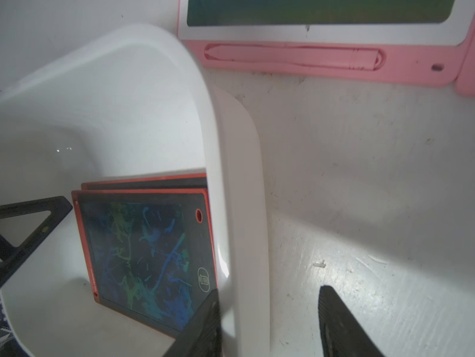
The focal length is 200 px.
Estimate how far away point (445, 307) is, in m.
0.111
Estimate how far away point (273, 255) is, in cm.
15.4
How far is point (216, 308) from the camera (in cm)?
7.9
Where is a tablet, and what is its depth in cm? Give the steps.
Pixel: (146, 236)
Opposite edges: (139, 190), (152, 327)
Size in pixels = √((152 − 139)² + (327 − 190)²) = 138 px
Real size ≈ 12.5 cm
Depth = focal length × real size ÷ size in pixels = 200 × 12.5 ÷ 138 = 18.1 cm
